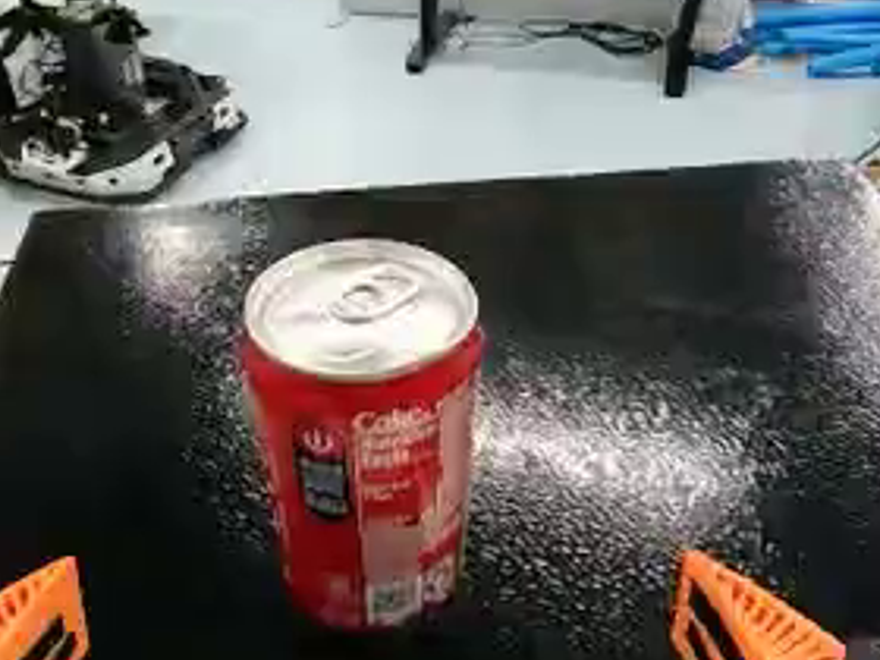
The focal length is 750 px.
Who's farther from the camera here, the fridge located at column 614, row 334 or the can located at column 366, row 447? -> the fridge
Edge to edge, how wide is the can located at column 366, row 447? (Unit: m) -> 0.054 m
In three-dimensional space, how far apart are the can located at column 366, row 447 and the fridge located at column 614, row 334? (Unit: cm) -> 19.1 cm
